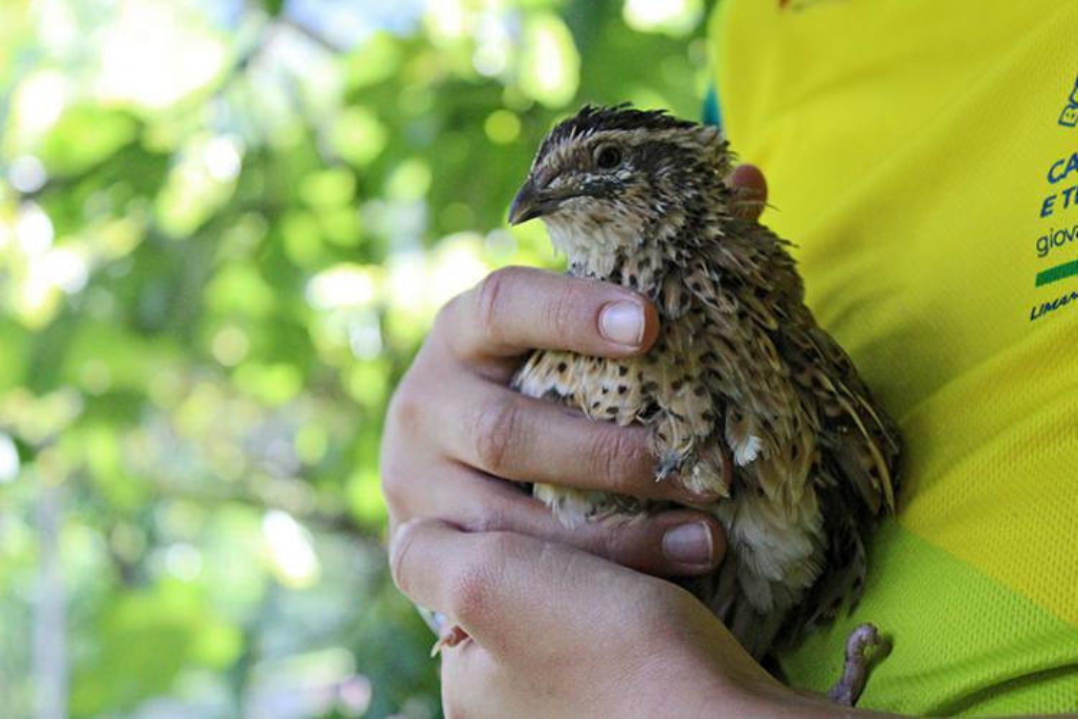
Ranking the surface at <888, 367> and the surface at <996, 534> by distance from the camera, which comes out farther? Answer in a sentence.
The surface at <888, 367> is the more distant one.

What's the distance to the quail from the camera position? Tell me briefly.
About 341 mm from the camera.

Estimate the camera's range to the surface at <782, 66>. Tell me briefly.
Estimated at 405 mm.

